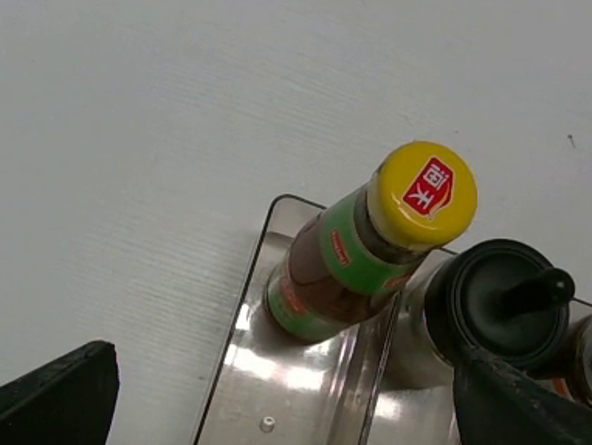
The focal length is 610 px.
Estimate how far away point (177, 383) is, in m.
0.34
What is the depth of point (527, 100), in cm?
43.3
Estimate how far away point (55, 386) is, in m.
0.11
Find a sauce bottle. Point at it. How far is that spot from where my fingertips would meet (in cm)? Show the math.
Where the fingertips would meet: at (282, 356), depth ≈ 14.9 cm
Sauce bottle: at (344, 265), depth ≈ 23.1 cm
Forward = object depth - fingertip depth = 23.1 - 14.9 = 8.2 cm
Right of the fingertips ≈ 2.1 cm
Down from the fingertips ≈ -2.5 cm
Total distance = sqrt(forward^2 + right^2 + down^2) = sqrt(8.2^2 + 2.1^2 + (-2.5)^2) = 8.8 cm
